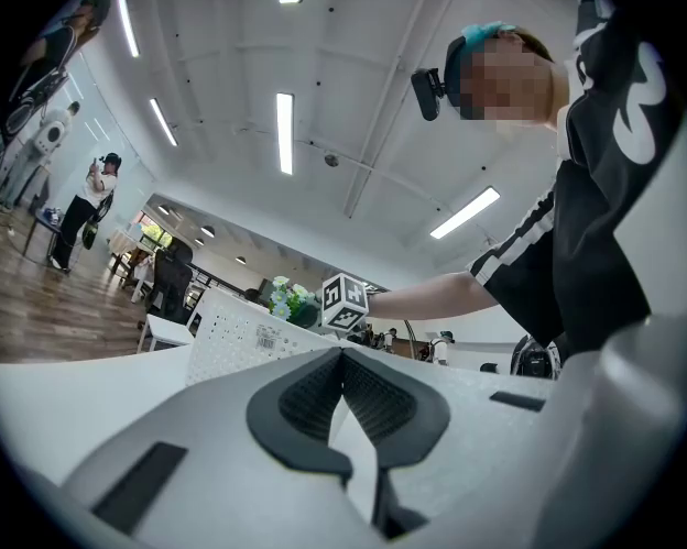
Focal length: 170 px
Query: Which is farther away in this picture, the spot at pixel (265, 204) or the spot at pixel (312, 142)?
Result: The spot at pixel (265, 204).
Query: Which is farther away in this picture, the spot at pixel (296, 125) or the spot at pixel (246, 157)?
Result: The spot at pixel (246, 157).
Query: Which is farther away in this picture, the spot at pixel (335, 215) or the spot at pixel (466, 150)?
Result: The spot at pixel (335, 215).
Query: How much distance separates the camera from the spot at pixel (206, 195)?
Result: Approximately 3.03 m.
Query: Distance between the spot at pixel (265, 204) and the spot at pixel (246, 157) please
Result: Approximately 1.27 m.
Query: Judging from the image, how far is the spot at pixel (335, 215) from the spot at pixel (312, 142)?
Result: Approximately 1.56 m.
